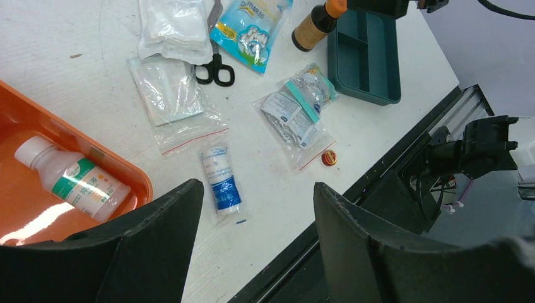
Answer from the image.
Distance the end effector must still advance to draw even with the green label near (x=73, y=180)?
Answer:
Estimated 2.3 in.
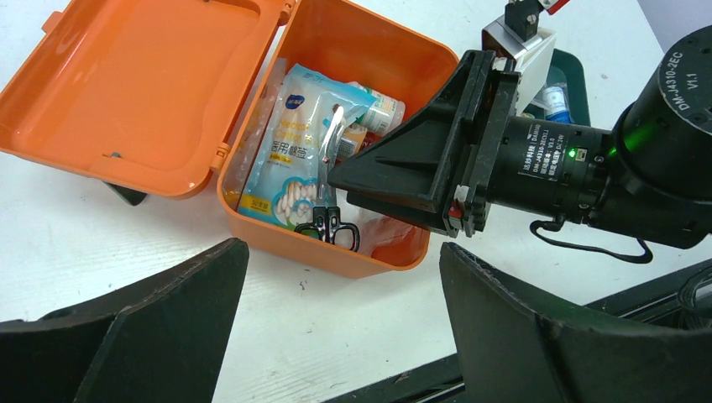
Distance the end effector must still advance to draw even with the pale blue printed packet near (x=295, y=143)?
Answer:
Estimated 7.1 in.
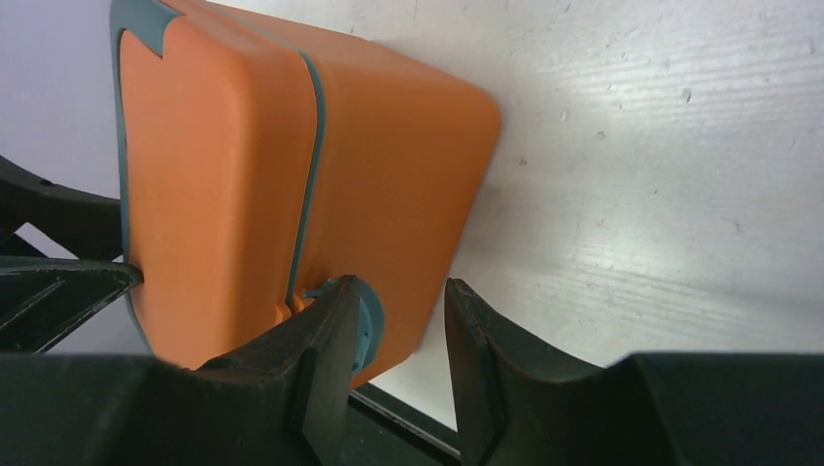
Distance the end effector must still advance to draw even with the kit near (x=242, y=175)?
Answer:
Estimated 0.9 in.
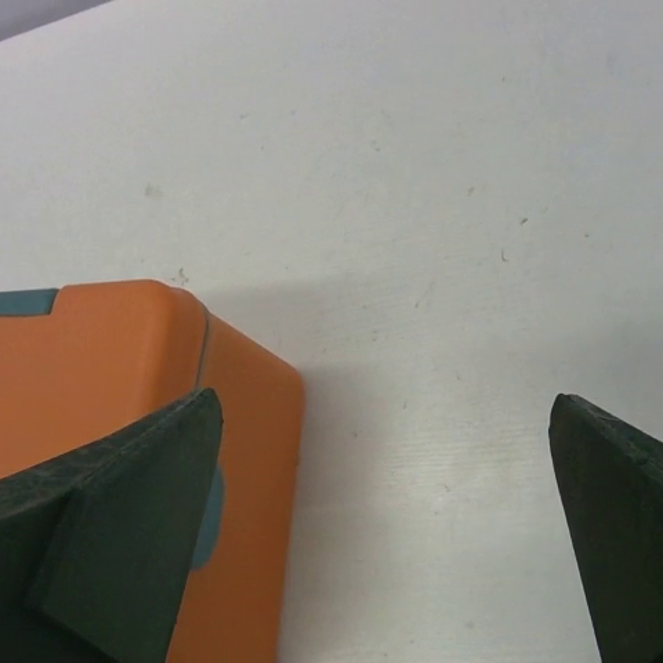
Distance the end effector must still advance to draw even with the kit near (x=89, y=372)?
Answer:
Estimated 3.0 in.
